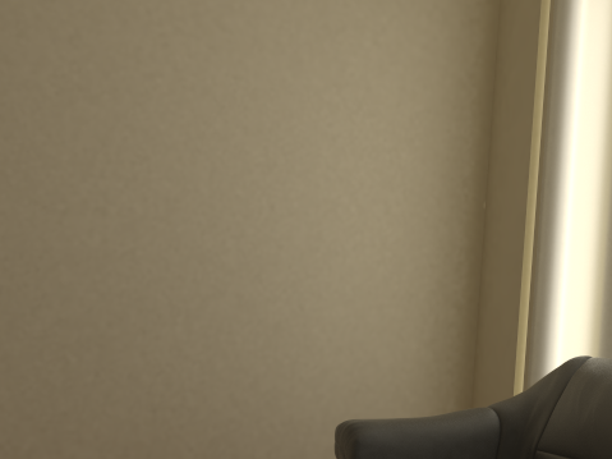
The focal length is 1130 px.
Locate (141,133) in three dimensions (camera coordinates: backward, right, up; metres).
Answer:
(-4.41, -0.62, 0.37)

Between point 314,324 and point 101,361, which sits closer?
point 101,361

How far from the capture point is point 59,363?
437 cm

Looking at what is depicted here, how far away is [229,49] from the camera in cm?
450

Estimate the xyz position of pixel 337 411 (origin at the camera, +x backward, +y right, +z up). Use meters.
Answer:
(-4.78, 0.14, -0.76)

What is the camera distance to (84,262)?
4370 millimetres

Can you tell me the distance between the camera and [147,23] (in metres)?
4.38

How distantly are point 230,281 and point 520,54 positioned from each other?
60.5 inches

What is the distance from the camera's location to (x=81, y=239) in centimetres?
436

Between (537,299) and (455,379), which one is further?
(455,379)

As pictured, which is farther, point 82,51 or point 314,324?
point 314,324

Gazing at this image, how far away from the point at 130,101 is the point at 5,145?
18.9 inches

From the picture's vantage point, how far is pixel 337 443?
3.68 m

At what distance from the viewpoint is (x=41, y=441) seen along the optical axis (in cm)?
437

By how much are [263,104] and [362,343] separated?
1.08m

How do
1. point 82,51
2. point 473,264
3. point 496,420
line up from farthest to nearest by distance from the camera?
point 473,264, point 82,51, point 496,420

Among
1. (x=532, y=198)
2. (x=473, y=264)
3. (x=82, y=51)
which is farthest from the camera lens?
(x=473, y=264)

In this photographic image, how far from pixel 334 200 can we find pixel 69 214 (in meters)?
1.06

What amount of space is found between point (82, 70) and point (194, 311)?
102cm

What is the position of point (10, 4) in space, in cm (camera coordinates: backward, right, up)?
(-421, -106, 82)

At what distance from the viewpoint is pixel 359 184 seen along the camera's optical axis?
473cm

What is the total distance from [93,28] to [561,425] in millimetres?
2237

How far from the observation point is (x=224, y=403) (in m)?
4.61
